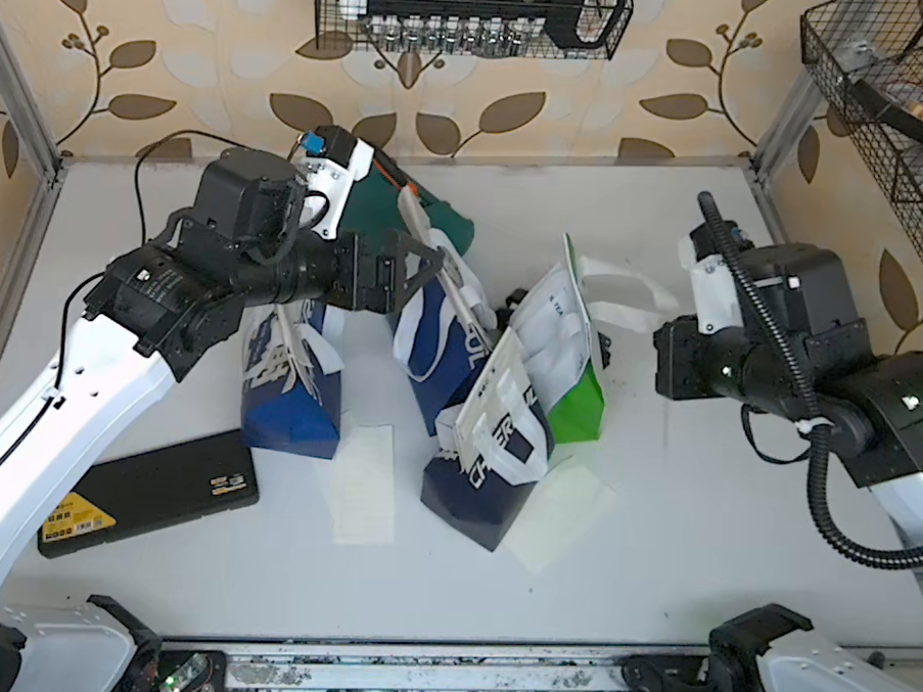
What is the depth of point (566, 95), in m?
1.159
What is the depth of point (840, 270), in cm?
50.6
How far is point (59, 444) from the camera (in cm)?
43.6
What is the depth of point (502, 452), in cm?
76.5
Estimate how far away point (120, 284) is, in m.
0.496
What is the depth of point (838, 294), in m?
0.505
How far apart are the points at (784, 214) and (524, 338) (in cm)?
61.7
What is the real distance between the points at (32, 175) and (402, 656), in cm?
92.2
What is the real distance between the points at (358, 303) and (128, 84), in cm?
70.9
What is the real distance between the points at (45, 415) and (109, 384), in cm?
3.9
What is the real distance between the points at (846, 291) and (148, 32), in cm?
91.0
